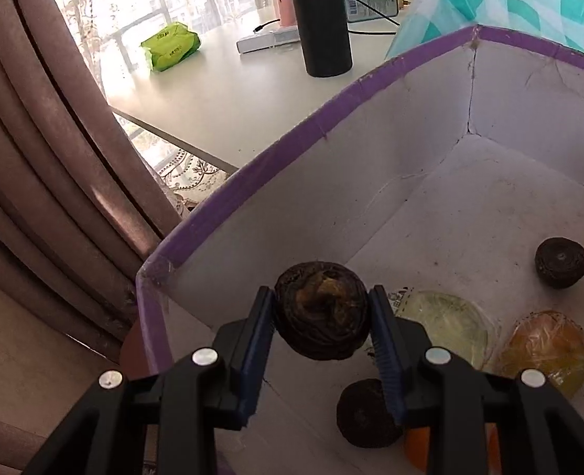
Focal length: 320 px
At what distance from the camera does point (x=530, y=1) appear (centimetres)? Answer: 28.5 centimetres
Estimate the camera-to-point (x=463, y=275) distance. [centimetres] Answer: 20.3 centimetres
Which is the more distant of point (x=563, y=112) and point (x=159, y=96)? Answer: Point (x=159, y=96)
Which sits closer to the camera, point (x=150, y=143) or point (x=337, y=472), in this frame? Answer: Point (x=337, y=472)
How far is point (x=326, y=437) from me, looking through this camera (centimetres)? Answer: 16.6 centimetres
